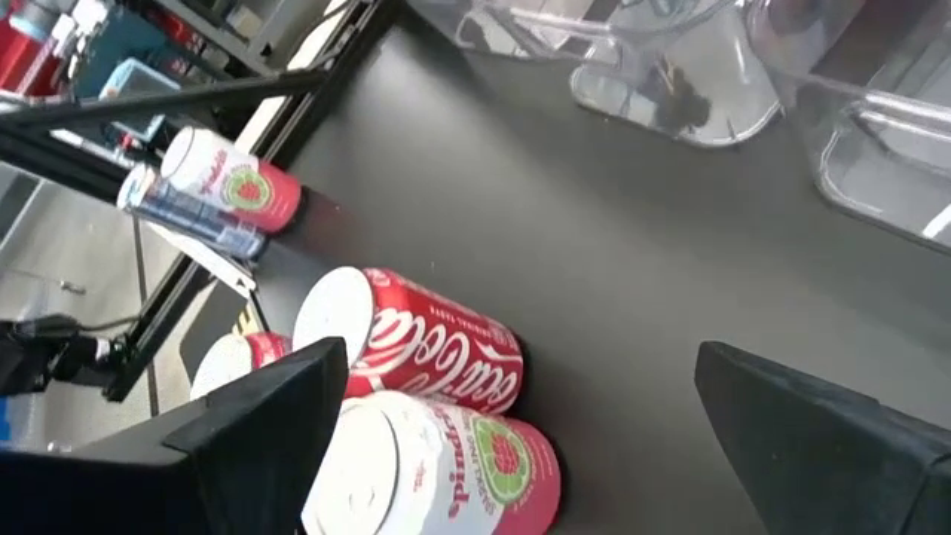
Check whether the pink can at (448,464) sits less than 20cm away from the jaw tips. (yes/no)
yes

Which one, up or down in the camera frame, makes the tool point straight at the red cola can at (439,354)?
down

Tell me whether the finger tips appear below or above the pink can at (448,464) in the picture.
above

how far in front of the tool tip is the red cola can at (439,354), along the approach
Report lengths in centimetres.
10.4

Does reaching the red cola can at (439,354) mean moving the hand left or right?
left

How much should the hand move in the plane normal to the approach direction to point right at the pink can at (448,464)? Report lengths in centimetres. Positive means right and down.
(-2.2, 7.8)

